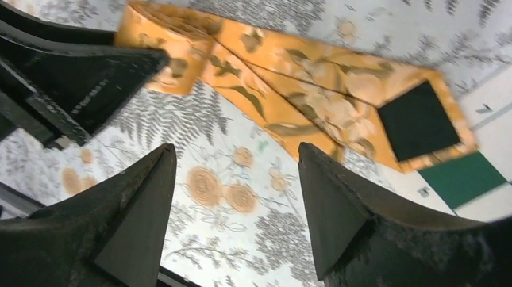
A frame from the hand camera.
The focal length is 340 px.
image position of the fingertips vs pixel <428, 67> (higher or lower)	Lower
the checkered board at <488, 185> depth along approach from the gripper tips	1.8 centimetres
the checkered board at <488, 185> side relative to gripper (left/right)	Right
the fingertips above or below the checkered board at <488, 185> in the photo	Above
